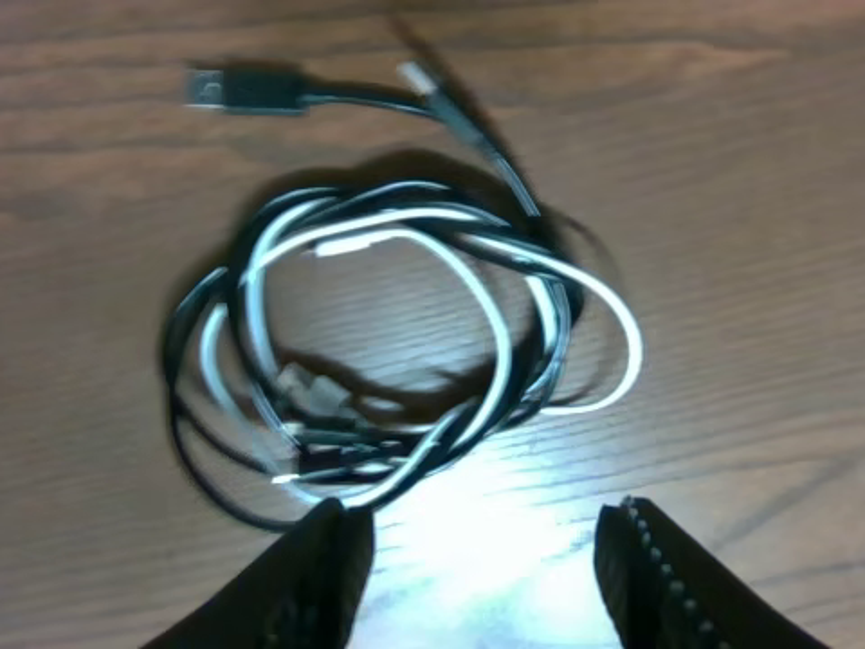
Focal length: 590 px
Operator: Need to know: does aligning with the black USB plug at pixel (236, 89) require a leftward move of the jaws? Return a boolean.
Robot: True
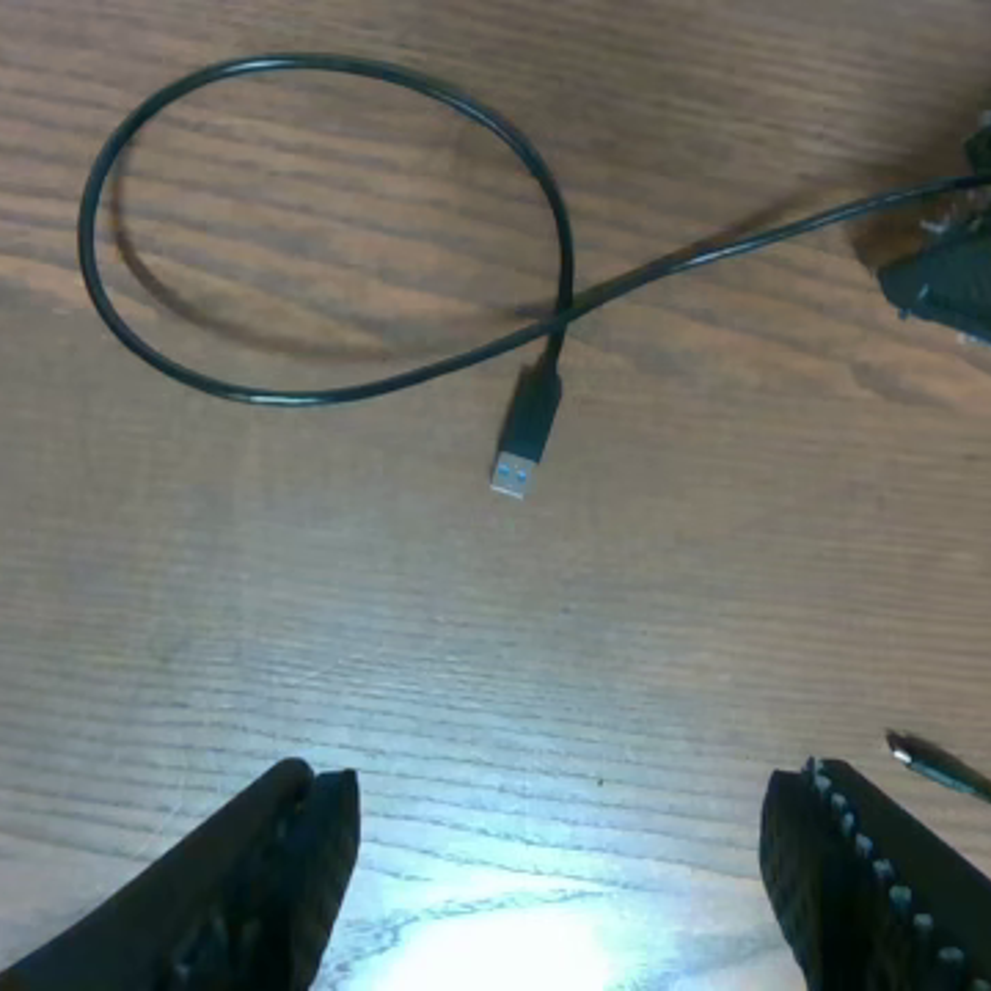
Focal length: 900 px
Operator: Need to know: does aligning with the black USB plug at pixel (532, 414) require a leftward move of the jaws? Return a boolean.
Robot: True
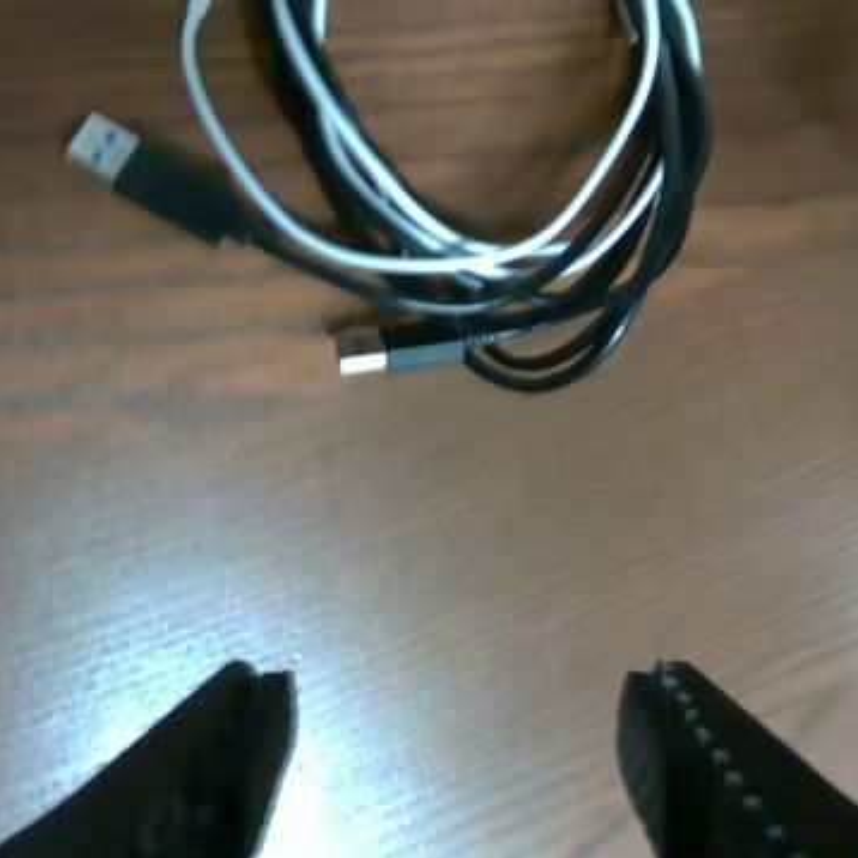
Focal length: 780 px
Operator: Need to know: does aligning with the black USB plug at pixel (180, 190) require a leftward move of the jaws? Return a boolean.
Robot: True
